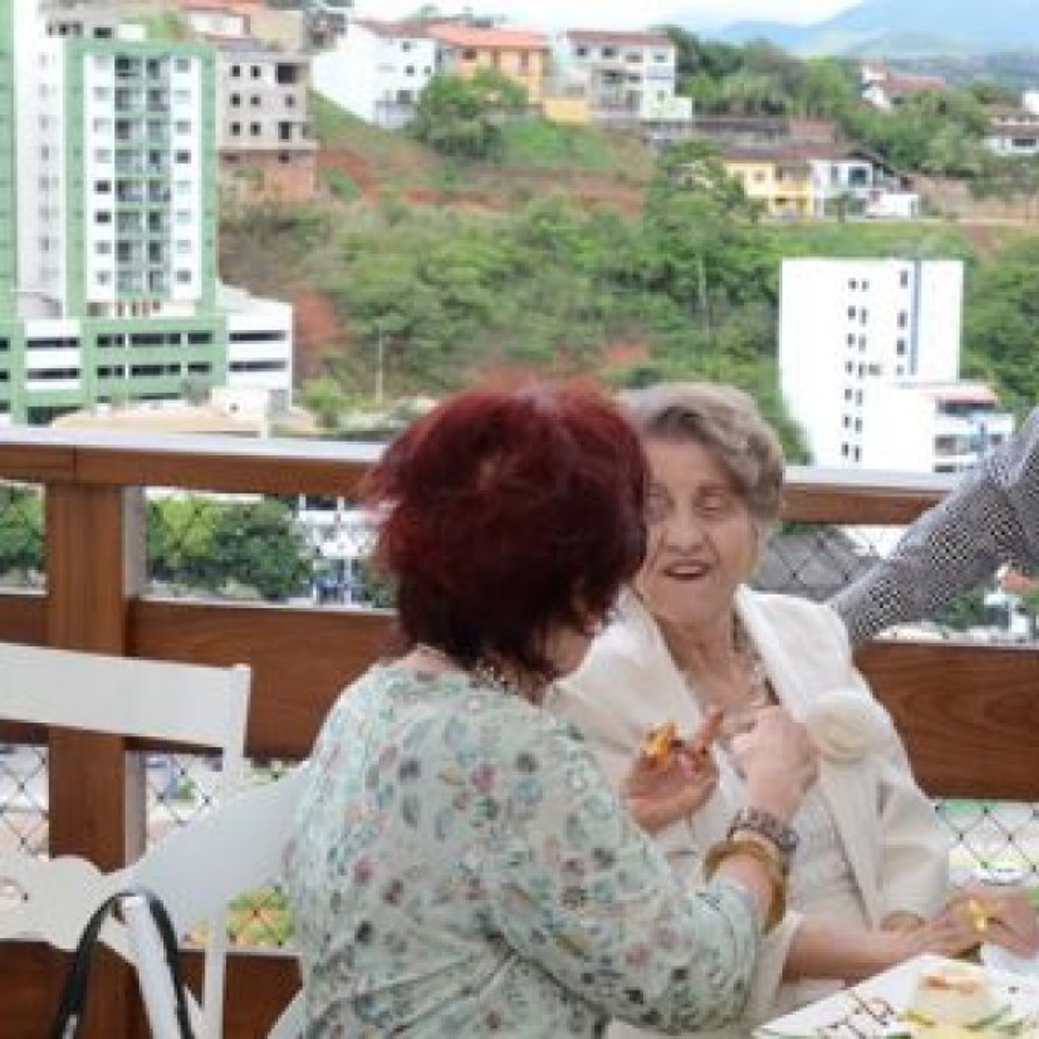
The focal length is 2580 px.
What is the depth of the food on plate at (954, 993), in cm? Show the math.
Edges: (907, 1005), (1001, 1005)
Physical size ≈ 7.5 cm
Size in the image = 1001 − 907 = 94 px
Distance from the camera = focal length × physical size ÷ size in the image = 2580 × 7.5 ÷ 94 = 205.9 cm
